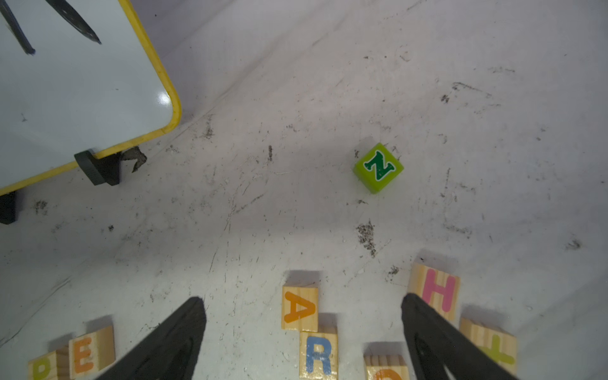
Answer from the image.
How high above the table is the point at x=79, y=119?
5.0 centimetres
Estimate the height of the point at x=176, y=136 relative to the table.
0.0 centimetres
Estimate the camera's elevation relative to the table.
19.9 centimetres
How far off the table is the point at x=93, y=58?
7.3 centimetres
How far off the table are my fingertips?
9.6 centimetres
